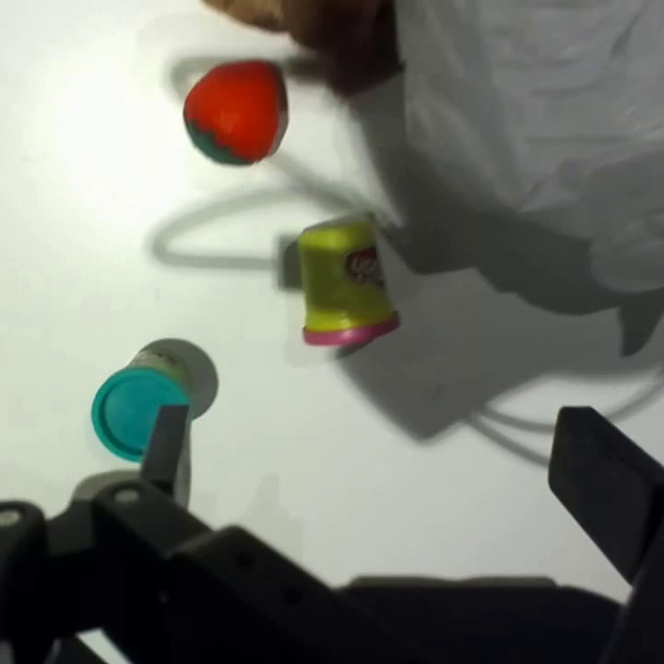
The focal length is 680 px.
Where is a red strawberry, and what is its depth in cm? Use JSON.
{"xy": [237, 110], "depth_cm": 29.3}
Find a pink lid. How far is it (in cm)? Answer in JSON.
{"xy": [350, 334], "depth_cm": 33.0}
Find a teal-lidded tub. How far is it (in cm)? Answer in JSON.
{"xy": [133, 409], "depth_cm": 34.1}
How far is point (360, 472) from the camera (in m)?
0.411
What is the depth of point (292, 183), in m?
0.355
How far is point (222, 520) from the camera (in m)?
0.427
